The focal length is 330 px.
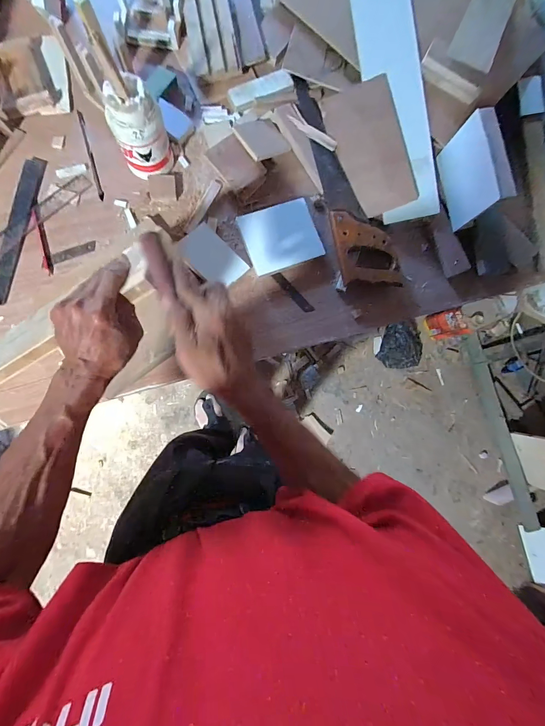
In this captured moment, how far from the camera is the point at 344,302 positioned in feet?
1.936

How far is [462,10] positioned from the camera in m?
0.586

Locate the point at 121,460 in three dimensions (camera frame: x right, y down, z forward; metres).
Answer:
(-0.572, 0.373, 1.235)

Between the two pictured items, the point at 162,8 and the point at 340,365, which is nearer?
the point at 162,8

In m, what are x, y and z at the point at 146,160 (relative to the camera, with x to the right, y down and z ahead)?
(-0.205, -0.330, 0.529)

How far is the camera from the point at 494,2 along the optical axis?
62.6 cm

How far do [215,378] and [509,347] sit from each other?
1.568 m

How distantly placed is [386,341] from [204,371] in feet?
3.810

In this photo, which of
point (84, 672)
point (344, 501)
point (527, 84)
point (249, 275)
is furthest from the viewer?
point (527, 84)

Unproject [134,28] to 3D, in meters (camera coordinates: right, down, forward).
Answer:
(-0.252, -0.611, 0.593)

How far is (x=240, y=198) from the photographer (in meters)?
0.578

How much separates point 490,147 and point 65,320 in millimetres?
645

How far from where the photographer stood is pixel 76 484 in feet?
4.074

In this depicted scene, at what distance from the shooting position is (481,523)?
4.320 ft

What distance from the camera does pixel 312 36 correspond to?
2.020 ft

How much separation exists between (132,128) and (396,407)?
4.189 ft

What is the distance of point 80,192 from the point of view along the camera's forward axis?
1.848 ft

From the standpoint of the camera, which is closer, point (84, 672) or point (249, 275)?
point (84, 672)

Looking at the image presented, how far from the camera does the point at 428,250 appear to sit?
2.019 ft

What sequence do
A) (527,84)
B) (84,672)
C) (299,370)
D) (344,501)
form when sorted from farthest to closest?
(299,370)
(527,84)
(344,501)
(84,672)

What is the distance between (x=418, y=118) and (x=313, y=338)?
443 mm

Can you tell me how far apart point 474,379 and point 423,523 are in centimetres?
132.3

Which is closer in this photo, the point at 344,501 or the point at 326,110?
the point at 344,501
